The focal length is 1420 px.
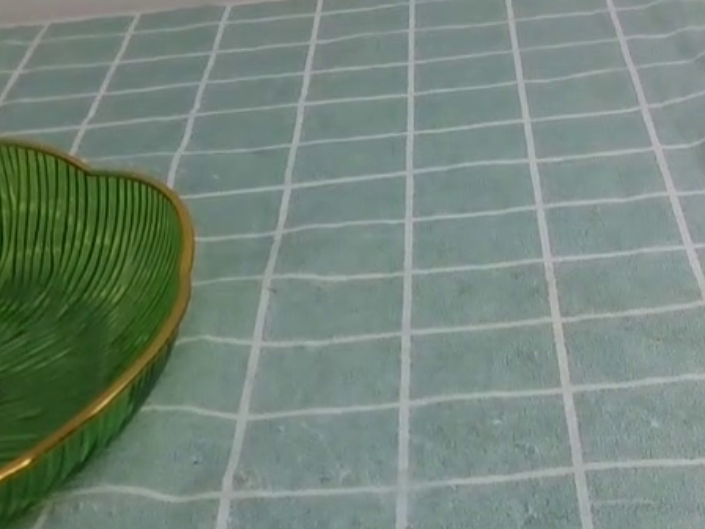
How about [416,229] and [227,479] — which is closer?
[227,479]

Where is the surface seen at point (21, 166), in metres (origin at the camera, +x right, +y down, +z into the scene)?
(-0.115, -0.034, 0.513)

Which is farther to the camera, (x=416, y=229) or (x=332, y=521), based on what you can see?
(x=416, y=229)

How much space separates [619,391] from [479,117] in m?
0.213

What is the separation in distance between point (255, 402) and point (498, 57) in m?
0.276

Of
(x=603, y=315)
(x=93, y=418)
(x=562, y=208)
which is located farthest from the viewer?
(x=562, y=208)

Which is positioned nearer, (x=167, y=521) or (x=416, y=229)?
(x=167, y=521)

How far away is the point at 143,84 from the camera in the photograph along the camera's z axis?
2.229 feet

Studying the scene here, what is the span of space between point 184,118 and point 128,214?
0.153 m

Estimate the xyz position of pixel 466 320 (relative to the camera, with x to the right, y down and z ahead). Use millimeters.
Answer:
(36, 18, 451)

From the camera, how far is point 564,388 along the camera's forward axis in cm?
40.9

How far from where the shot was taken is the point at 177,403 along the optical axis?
42.6cm

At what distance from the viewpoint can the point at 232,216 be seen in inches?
21.33

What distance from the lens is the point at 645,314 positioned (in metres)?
0.440

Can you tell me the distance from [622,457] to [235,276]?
0.565 ft

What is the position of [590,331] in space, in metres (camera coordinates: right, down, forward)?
(0.073, 0.020, 0.435)

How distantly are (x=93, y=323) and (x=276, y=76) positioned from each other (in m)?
0.224

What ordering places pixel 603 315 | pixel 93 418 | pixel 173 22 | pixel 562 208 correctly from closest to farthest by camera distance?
pixel 93 418 → pixel 603 315 → pixel 562 208 → pixel 173 22

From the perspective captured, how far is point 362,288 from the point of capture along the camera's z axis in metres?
0.478

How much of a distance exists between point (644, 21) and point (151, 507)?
382 mm

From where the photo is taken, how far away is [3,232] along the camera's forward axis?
508 mm

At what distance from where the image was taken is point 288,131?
60.6 centimetres

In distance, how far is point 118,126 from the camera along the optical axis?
63.6cm
